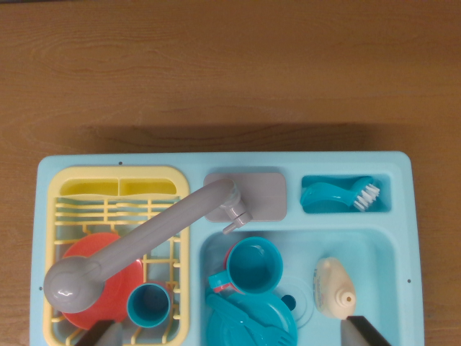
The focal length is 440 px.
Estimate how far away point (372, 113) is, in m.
0.568
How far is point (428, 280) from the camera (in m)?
0.549
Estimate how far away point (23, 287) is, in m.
0.535
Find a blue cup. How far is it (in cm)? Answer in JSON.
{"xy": [253, 263], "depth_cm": 48.4}
